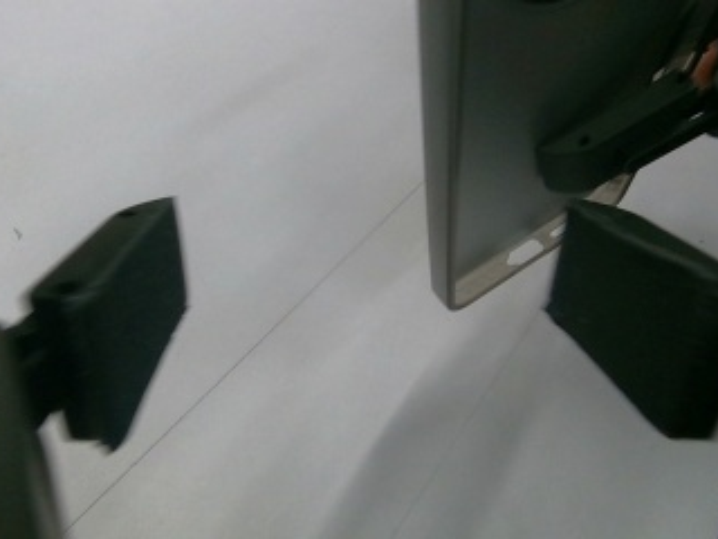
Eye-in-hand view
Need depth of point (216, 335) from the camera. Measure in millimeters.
214 millimeters
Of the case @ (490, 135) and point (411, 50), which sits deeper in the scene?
point (411, 50)
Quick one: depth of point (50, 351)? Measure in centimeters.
7.2 centimeters
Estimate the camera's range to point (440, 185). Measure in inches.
5.3 inches
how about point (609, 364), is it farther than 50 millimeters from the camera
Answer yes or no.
yes
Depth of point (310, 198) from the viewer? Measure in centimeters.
26.4 centimeters
